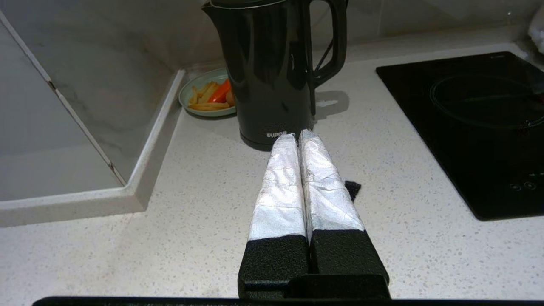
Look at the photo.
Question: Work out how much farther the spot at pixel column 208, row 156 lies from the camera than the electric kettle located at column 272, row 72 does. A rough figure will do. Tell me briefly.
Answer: Looks like 11 centimetres.

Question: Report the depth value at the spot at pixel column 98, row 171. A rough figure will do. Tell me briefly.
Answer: Its depth is about 38 centimetres.

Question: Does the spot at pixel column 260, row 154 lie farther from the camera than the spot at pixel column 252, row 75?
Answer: yes

